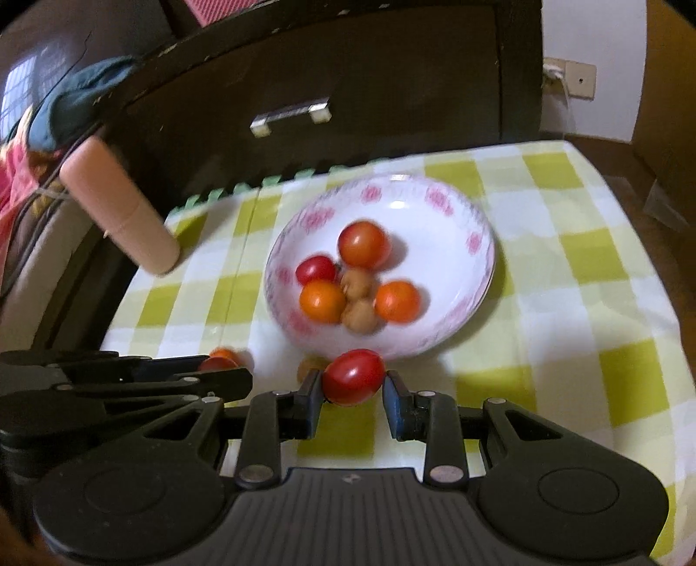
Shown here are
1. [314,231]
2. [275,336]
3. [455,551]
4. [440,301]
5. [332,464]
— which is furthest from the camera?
[314,231]

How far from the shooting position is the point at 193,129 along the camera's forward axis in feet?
1.092

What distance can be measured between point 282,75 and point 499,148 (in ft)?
0.812

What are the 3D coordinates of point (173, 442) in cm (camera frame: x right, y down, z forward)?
(-4.0, 3.2, 6.1)

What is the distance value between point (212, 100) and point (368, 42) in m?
0.188

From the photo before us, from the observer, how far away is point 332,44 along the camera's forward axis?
24.1cm

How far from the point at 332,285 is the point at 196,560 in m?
0.213

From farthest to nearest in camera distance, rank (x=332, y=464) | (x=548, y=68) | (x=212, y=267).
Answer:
(x=548, y=68) > (x=212, y=267) > (x=332, y=464)

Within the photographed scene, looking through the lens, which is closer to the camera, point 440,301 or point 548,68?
point 440,301

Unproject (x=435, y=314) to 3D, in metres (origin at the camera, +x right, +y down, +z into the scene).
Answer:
(0.061, 0.008, 0.229)

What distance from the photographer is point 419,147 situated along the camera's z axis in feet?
1.094

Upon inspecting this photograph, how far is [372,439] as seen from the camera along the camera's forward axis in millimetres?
206

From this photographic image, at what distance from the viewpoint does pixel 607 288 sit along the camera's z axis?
0.201 metres

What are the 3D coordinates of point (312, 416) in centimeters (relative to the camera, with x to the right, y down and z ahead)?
(-1.3, 3.8, 10.3)

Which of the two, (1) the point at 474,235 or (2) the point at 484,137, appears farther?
(2) the point at 484,137

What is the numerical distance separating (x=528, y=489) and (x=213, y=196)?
46.8 centimetres

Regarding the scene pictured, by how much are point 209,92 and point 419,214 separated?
0.907ft

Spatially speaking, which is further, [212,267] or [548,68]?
[548,68]

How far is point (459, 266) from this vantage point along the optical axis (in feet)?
0.795

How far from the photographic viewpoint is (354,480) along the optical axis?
0.055m

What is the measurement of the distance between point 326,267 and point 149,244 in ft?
0.725

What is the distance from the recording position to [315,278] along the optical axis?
255 mm

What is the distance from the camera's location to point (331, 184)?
353 mm
